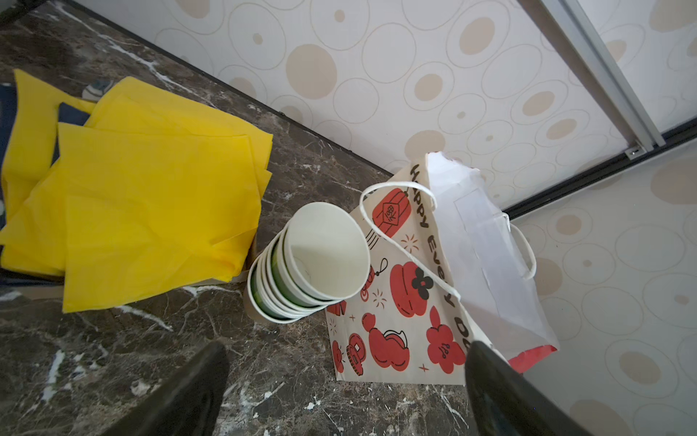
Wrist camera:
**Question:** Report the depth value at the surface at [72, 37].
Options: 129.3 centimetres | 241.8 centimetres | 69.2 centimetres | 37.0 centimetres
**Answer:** 37.0 centimetres

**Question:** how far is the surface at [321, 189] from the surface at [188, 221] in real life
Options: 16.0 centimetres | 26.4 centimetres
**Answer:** 26.4 centimetres

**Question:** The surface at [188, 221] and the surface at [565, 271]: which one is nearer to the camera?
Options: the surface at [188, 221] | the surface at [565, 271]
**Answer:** the surface at [188, 221]

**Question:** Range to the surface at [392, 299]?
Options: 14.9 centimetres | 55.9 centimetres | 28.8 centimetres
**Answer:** 28.8 centimetres

